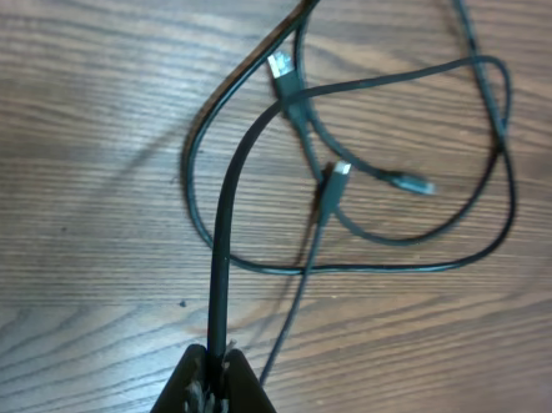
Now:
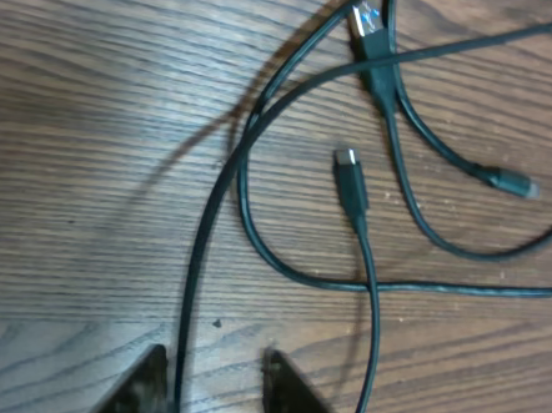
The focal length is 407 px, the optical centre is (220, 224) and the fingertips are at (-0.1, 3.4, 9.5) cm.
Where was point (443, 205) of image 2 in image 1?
[359, 203]
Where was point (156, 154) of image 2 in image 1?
[127, 174]
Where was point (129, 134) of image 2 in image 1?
[105, 161]
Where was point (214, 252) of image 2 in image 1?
[176, 247]
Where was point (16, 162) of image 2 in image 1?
[22, 186]
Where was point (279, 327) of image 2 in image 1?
[233, 305]
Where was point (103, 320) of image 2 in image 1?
[92, 303]
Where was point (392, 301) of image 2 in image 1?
[325, 281]
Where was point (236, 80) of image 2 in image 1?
[184, 117]
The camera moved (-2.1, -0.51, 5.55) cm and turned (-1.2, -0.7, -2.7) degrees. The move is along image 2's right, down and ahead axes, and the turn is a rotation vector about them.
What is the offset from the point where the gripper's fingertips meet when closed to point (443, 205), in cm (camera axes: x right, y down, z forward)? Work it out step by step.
In image 1: (359, 203)
Lens distortion: small
With the camera's turn undone = (359, 203) rotated by (1.2, 0.7, 2.7) degrees = (366, 201)
Shift in x = 366 − 443 = -77 px
Pixels from centre = 366 − 220 = 146 px
Depth = (focal length × move right − pixels from centre × move ahead) / shift = (407 × (-2.1) − 146 × 5.55) / (-77) = (-854.7 − 810.3) / (-77) = -1665 / (-77) = 21.6 cm
Right of the camera ≈ 12.0 cm
Down from the camera ≈ -1.0 cm
Offset = (right, down, depth) − fingertips = (12.0, -1.0, 21.6) − (-0.1, 3.4, 9.5) = (12.1, -4.4, 12.1) cm
Between the fingers? no
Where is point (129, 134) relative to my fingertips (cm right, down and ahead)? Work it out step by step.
In image 1: (105, 161)
Lens distortion: small
With the camera's turn undone = (105, 161) rotated by (1.2, 0.7, 2.7) degrees = (113, 147)
Shift in x = 113 − 129 = -16 px
Pixels from centre = 113 − 220 = -107 px
Depth = (focal length × move right − pixels from centre × move ahead) / shift = (407 × (-2.1) − (-107) × 5.55) / (-16) = (-854.7 − (-593.85)) / (-16) = -260.85 / (-16) = 16.3 cm
Right of the camera = (x − centre x) × depth / focal length = (129 − 220) × 16.3 / 407 = -3.6 cm
Down from the camera = (y − centre y) × depth / focal length = (134 − 224) × 16.3 / 407 = -3.6 cm
Offset = (right, down, depth) − fingertips = (-3.6, -3.6, 16.3) − (-0.1, 3.4, 9.5) = (-3.5, -7.0, 6.8) cm
Between the fingers? no
